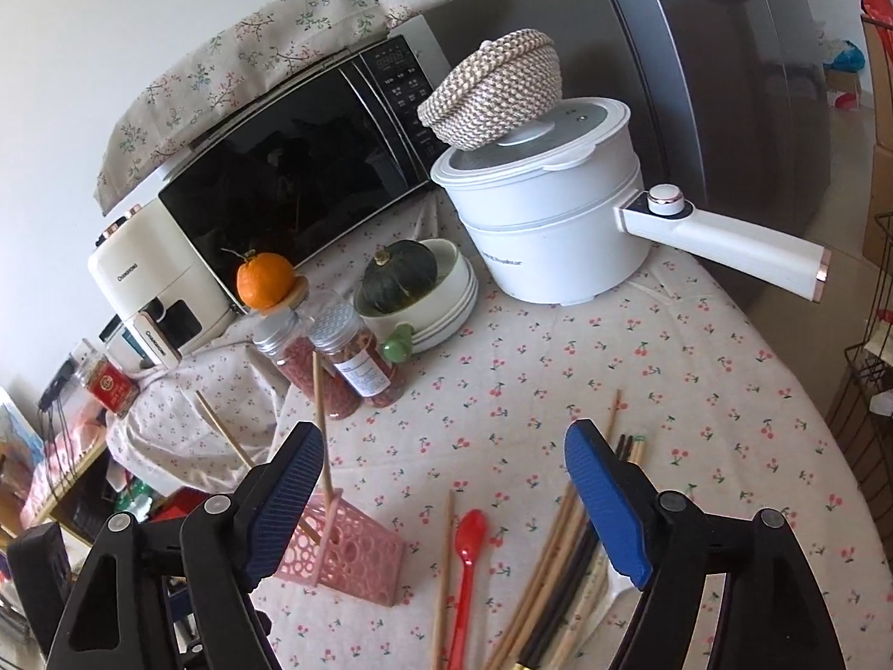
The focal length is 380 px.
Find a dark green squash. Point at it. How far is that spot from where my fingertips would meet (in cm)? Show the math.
Where the fingertips would meet: at (449, 430), depth ≈ 12.9 cm
Dark green squash: at (400, 274), depth ≈ 44.1 cm
Ahead = object depth − fingertip depth = 44.1 − 12.9 = 31.2 cm
Right of the fingertips ≈ -5.5 cm
Down from the fingertips ≈ -9.6 cm
Straight-line distance = √(ahead² + right² + down²) = √(31.2² + (-5.5)² + (-9.6)²) = 33.1 cm
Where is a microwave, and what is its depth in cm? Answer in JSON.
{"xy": [324, 151], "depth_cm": 50.2}
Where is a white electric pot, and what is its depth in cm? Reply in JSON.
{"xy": [551, 201], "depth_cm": 32.3}
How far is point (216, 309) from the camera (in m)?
0.614
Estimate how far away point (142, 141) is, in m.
0.356
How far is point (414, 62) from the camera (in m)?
0.479
